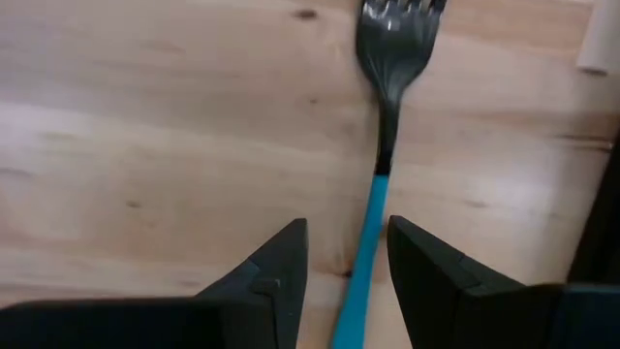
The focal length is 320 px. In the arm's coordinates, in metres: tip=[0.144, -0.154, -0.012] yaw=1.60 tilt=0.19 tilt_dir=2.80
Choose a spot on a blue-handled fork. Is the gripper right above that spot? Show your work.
Blue-handled fork: at (373, 218)
Spot straight below the gripper: (342, 221)
Error right in the image: about 0.010 m
Error up in the image: about 0.003 m
Image right, in the arm's axes = (cos(yaw), sin(yaw)) = (cos(1.60), sin(1.60)) = (-0.029, 1.000)
Image up, in the arm's axes = (-sin(yaw), cos(yaw)) = (-1.000, -0.029)
Move = error right * image right + error up * image up = 0.010 * (-0.029, 1.000) + 0.003 * (-1.000, -0.029) = (-0.003, 0.010) m
Goal = tip + move = (0.144, -0.154) + (-0.003, 0.010) = (0.141, -0.144) m
Distance to move = sqrt((-0.003)^2 + 0.010^2) = 0.010 m
Lined up (within 0.02 m)? 0.010 < 0.02, so yes
